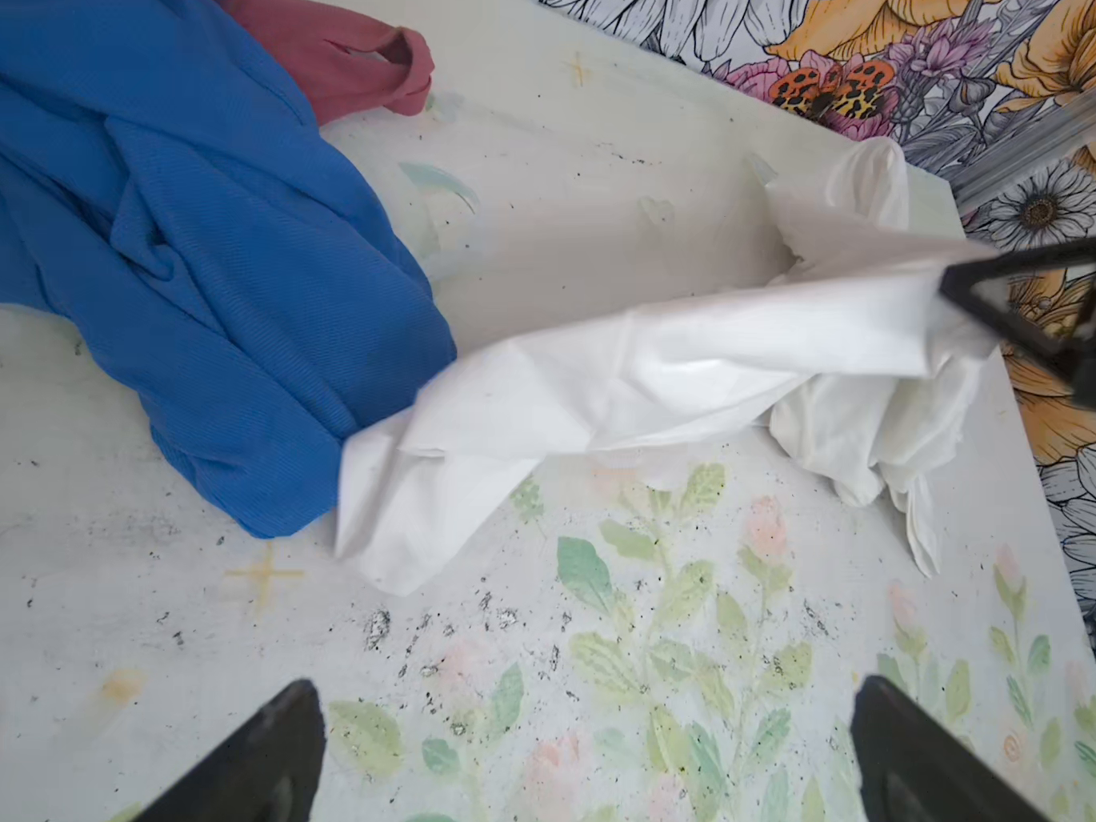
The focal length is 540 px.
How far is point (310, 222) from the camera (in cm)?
27.1
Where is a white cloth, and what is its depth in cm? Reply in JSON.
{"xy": [655, 374], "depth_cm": 25.9}
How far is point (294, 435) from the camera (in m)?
0.25
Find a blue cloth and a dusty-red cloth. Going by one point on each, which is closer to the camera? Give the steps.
Blue cloth: at (58, 94), depth ~ 21.3 cm
Dusty-red cloth: at (362, 65), depth ~ 33.4 cm
Depths: 21.3 < 33.4
Answer: blue cloth
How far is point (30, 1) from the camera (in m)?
0.21
